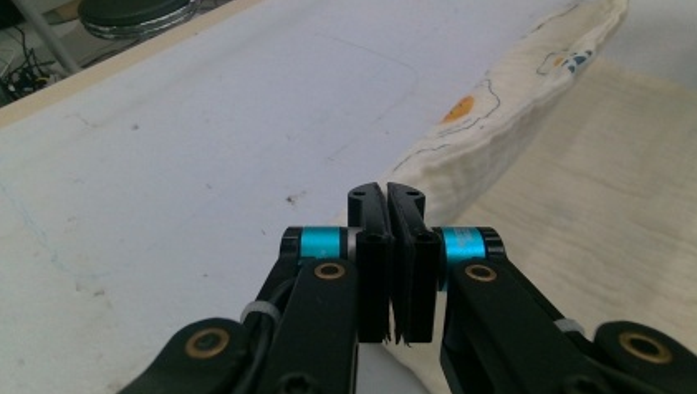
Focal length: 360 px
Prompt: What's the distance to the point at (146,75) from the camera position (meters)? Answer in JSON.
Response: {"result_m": 0.332}

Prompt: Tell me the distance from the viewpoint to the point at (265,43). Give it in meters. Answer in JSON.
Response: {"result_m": 0.354}

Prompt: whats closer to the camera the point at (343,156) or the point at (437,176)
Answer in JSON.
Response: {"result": "point at (437,176)"}

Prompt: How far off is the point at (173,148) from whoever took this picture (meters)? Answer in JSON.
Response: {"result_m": 0.264}

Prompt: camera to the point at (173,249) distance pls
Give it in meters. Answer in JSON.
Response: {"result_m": 0.207}

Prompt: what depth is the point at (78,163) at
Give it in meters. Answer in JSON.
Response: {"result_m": 0.261}

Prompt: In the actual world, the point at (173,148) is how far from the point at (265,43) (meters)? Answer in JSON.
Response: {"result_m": 0.154}

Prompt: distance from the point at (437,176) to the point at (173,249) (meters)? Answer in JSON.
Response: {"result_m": 0.154}

